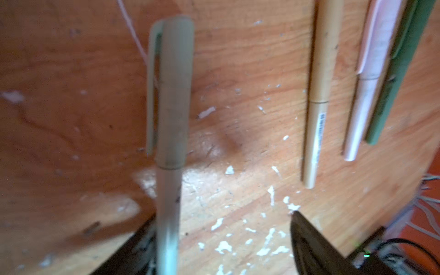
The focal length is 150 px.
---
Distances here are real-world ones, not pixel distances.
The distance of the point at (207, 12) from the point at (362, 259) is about 50.9 centimeters.
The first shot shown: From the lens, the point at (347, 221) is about 24.9 centimeters away.
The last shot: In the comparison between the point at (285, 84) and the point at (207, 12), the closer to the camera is the point at (207, 12).
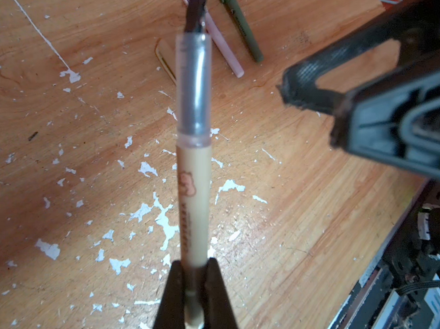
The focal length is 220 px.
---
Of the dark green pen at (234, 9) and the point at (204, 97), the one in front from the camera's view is the point at (204, 97).
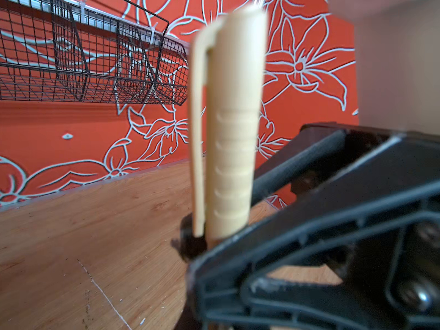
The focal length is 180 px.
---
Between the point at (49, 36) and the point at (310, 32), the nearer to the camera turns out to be the point at (49, 36).
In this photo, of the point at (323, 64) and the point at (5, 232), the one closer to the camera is the point at (5, 232).
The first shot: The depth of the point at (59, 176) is 6.7 centimeters.
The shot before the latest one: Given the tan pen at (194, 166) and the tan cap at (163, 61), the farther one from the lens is the tan cap.
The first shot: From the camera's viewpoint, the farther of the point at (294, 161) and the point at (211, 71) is the point at (294, 161).
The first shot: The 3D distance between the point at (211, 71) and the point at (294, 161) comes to 10.3 centimeters.
